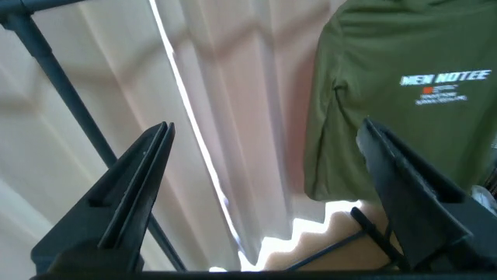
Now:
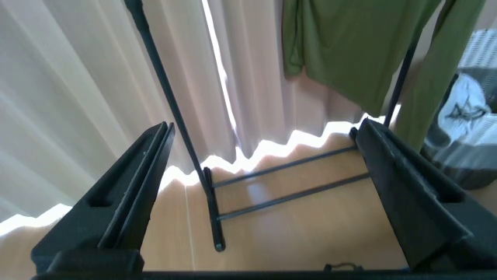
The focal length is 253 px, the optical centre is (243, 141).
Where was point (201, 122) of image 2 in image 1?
[199, 237]
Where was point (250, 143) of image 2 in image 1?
[252, 244]
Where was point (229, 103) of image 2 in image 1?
[229, 218]
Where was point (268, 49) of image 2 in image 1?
[265, 164]
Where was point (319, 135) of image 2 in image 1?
[322, 221]
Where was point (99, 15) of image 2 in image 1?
[80, 171]
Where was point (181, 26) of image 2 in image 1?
[172, 161]
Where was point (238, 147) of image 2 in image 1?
[241, 254]
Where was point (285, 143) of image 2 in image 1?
[289, 237]
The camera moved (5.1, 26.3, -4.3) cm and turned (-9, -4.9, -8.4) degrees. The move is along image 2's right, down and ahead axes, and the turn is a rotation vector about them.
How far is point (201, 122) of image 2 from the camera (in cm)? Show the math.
Same point in image 1: (199, 237)
Lens distortion: small
With the camera's turn undone = (199, 237) rotated by (9, 4.9, 8.4) degrees = (212, 188)
Parallax in y = 188 - 122 = 66 px
Pixels from centre = 188 - 141 = 47 px
Depth = (focal length * move down - pixels from centre * move ahead) / parallax = (253 * 26.3 - 47 * (-4.3)) / 66 = (6653.9 - (-202.1)) / 66 = 6856 / 66 = 103.9 cm
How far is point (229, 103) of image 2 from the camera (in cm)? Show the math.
Same point in image 1: (229, 218)
Lens distortion: small
With the camera's turn undone = (229, 218) rotated by (9, 4.9, 8.4) degrees = (243, 175)
Parallax in y = 175 - 103 = 72 px
Pixels from centre = 175 - 141 = 34 px
Depth = (focal length * move down - pixels from centre * move ahead) / parallax = (253 * 26.3 - 34 * (-4.3)) / 72 = (6653.9 - (-146.2)) / 72 = 6800.1 / 72 = 94.4 cm
